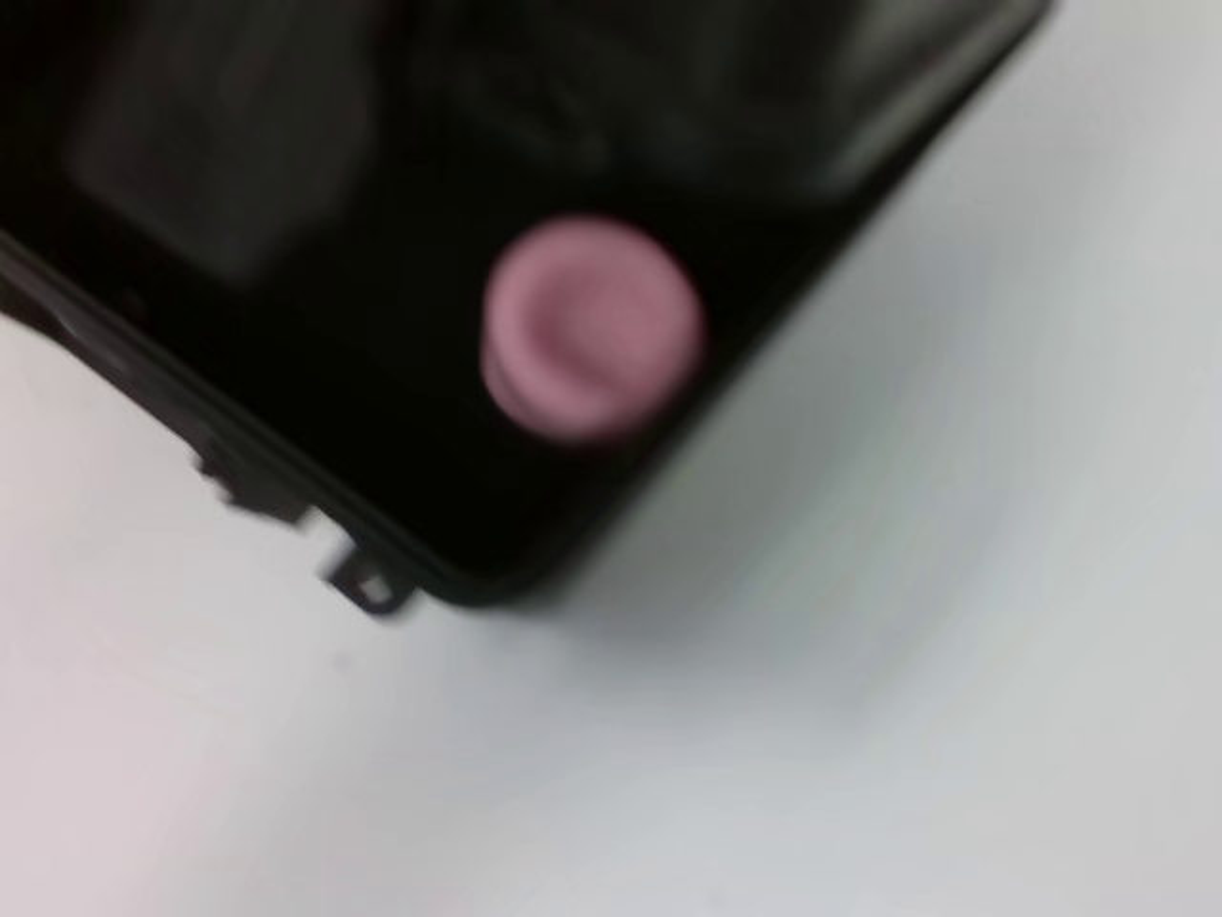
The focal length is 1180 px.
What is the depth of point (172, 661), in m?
0.335
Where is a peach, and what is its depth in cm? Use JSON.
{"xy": [589, 331], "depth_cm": 31.2}
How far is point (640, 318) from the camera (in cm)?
31.3
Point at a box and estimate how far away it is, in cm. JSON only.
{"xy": [289, 230], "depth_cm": 34.2}
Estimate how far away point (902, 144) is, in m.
0.344
